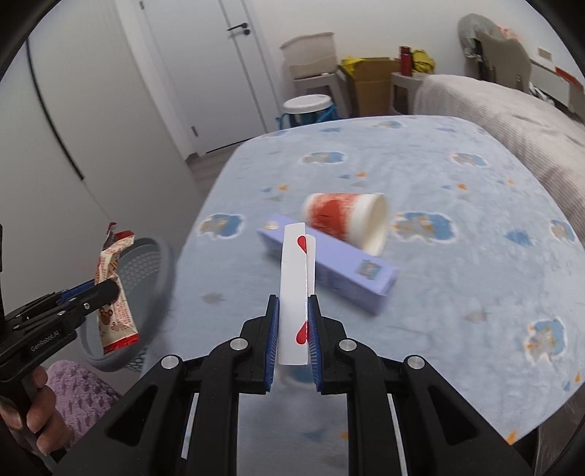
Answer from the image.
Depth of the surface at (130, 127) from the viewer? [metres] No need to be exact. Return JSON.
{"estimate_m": 0.59}
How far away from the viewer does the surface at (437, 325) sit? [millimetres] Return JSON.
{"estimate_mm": 168}
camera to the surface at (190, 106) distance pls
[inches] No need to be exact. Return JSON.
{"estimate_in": 59}
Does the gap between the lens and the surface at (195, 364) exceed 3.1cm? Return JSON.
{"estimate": true}
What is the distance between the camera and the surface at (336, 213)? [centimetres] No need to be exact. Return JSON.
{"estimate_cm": 21}
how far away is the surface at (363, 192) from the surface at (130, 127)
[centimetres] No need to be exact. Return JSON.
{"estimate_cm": 85}
